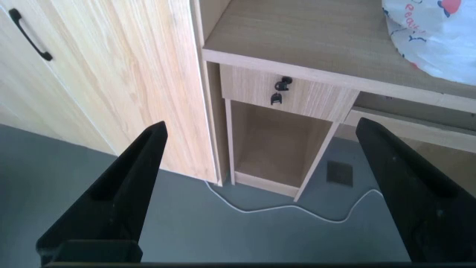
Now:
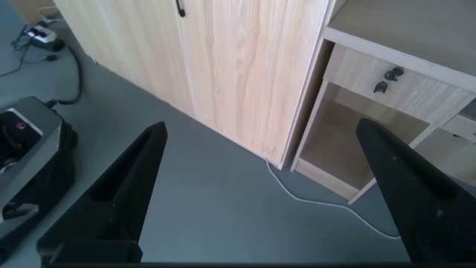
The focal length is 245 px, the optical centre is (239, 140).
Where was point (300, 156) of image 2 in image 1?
[236, 170]
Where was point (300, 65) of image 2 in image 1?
[193, 89]
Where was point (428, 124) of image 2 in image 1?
[331, 122]
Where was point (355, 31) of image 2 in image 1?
[233, 48]
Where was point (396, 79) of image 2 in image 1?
[286, 88]
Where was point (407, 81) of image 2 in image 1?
[299, 88]
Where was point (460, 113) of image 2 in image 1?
[352, 108]
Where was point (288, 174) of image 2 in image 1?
[230, 188]
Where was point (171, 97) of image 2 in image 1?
[83, 141]
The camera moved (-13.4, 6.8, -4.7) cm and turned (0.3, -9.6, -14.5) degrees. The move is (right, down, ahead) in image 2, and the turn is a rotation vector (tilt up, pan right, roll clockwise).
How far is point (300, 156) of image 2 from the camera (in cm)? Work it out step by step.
In image 1: (236, 170)
Lens distortion: small
With the camera's turn undone = (236, 170) rotated by (-0.3, 9.6, 14.5) degrees = (269, 175)
Shift in x = 269 - 300 = -31 px
Pixels from centre = 269 - 239 = 30 px
Depth = (focal length × move right - pixels from centre × move ahead) / shift = (245 × (-13.4) - 30 × (-4.7)) / (-31) = (-3283 - (-141)) / (-31) = -3142 / (-31) = 101.4 cm
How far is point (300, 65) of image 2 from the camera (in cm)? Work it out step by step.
In image 1: (193, 89)
Lens distortion: small
With the camera's turn undone = (193, 89) rotated by (-0.3, 9.6, 14.5) degrees = (248, 86)
Shift in x = 248 - 300 = -52 px
Pixels from centre = 248 - 239 = 9 px
Depth = (focal length × move right - pixels from centre × move ahead) / shift = (245 × (-13.4) - 9 × (-4.7)) / (-52) = (-3283 - (-42.3)) / (-52) = -3240.7 / (-52) = 62.3 cm
